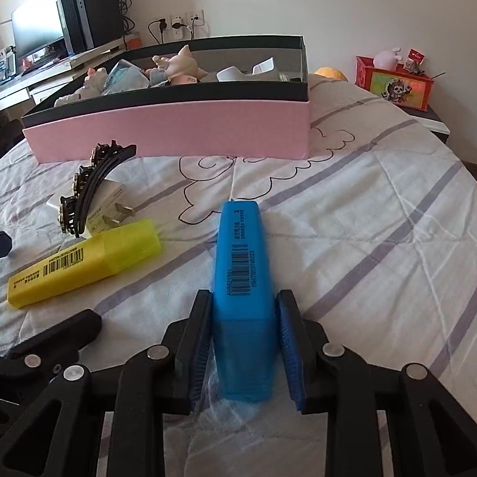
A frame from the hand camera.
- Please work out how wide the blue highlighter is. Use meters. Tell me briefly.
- Approximately 0.024 m.
